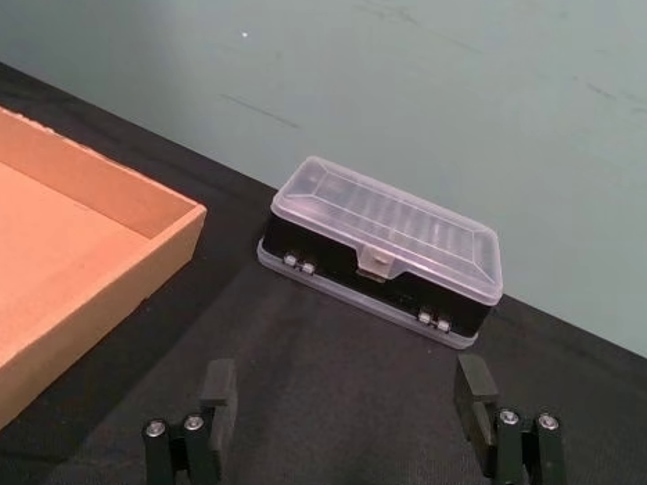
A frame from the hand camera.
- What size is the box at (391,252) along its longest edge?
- close to 152 mm
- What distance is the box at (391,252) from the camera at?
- Around 343 mm.
